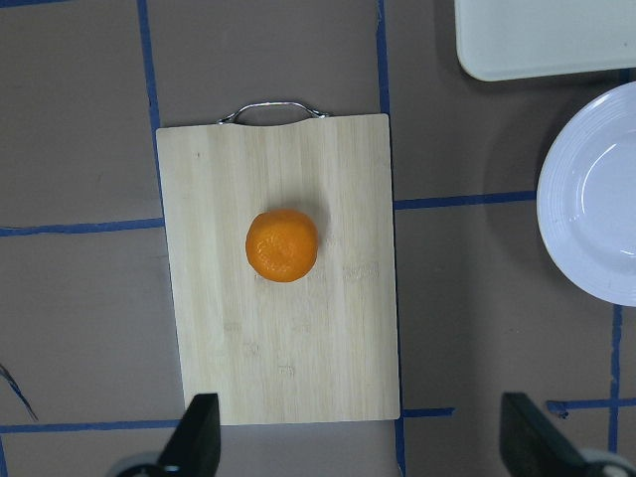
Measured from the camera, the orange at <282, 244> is 0.423 metres away.
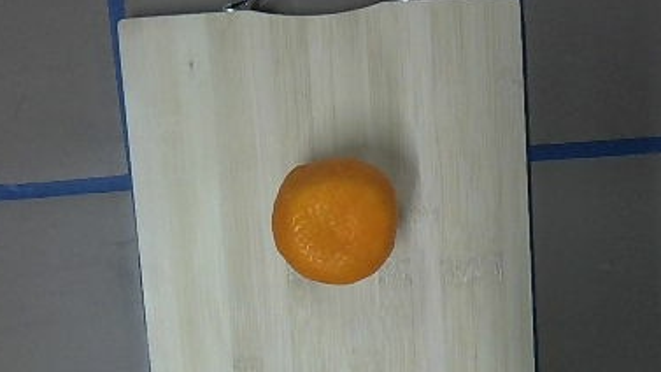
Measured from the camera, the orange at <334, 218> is 0.431 metres away.
